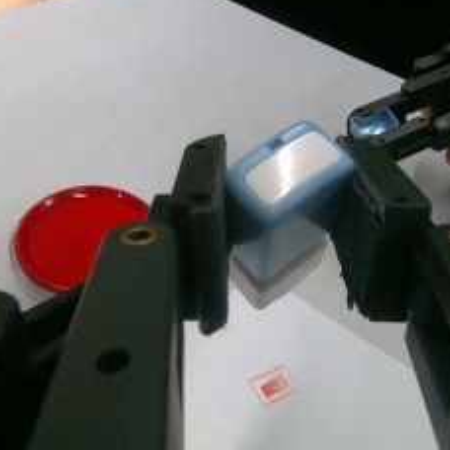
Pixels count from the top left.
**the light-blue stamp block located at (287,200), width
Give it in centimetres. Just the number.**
3.2

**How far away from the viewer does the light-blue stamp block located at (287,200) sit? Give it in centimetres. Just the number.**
8.8

